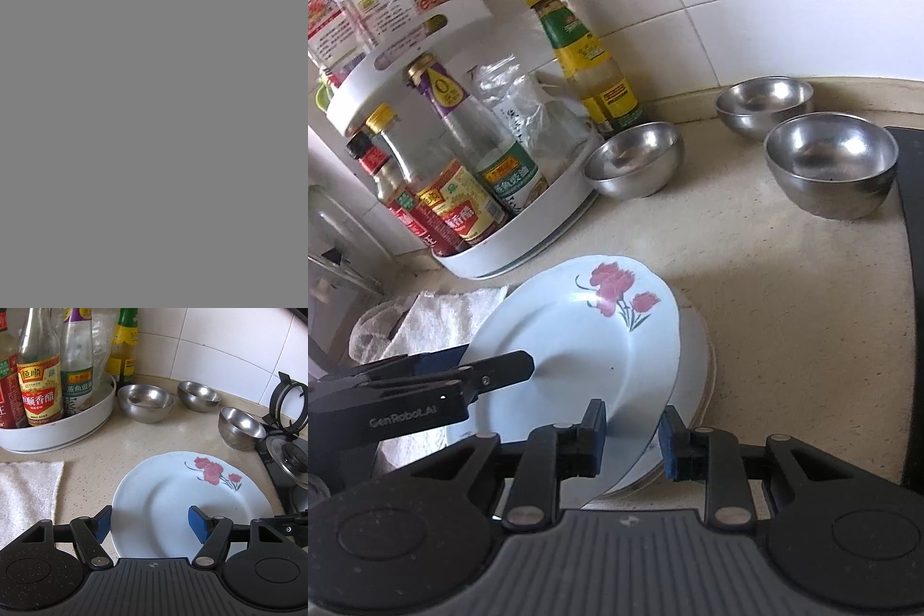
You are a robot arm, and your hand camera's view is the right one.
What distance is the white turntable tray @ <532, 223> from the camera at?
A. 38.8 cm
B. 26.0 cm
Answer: A
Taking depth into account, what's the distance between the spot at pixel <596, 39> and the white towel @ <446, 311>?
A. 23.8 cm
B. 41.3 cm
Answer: B
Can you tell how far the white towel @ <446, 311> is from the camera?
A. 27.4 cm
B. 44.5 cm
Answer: B
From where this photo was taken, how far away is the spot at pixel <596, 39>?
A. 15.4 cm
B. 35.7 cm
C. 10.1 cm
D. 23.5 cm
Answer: B
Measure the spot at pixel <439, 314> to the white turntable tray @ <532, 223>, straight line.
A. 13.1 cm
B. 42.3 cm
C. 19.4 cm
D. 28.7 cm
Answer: C
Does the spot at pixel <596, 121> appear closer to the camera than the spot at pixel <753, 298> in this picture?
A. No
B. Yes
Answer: A
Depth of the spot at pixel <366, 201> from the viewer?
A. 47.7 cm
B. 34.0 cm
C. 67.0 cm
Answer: A
